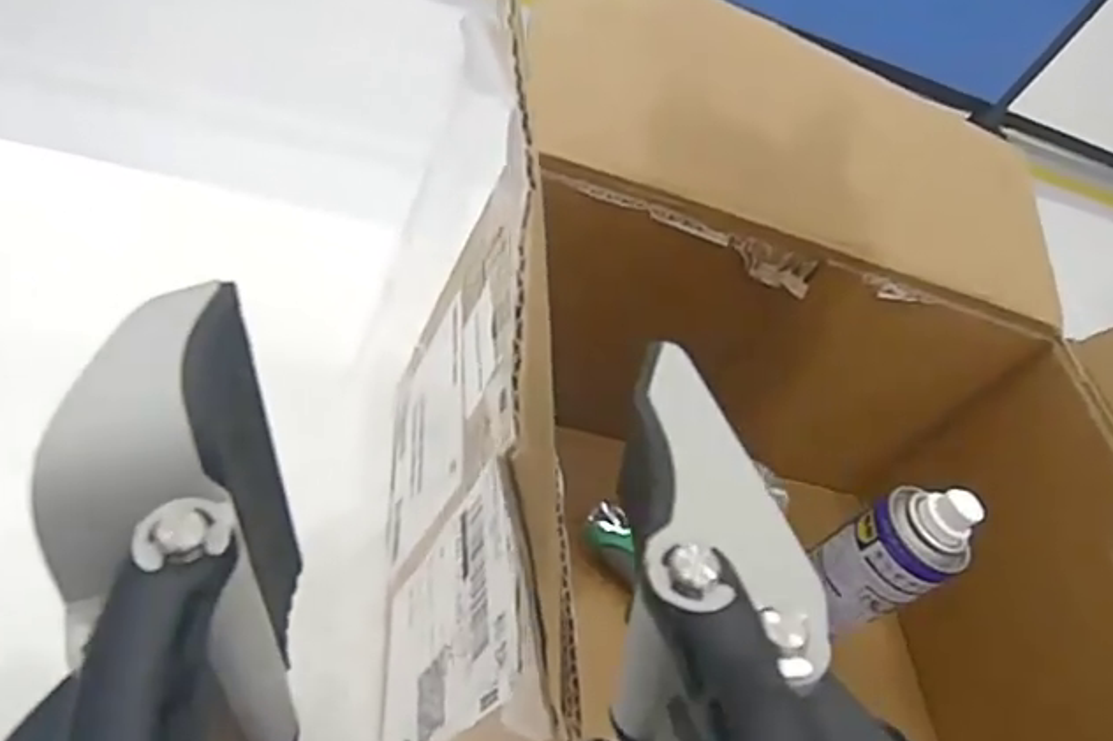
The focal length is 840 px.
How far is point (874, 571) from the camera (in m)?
0.380
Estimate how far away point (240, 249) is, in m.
0.478
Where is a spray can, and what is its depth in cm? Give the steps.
Pixel: (907, 539)
Opposite edges: (870, 506), (922, 594)
Apparent size = √((922 − 870)² + (594 − 506)²) = 102 px
Actual size ≈ 4.4 cm
Depth = focal length × actual size / apparent size = 840 × 4.4 / 102 = 36.2 cm
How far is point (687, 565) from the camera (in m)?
0.090
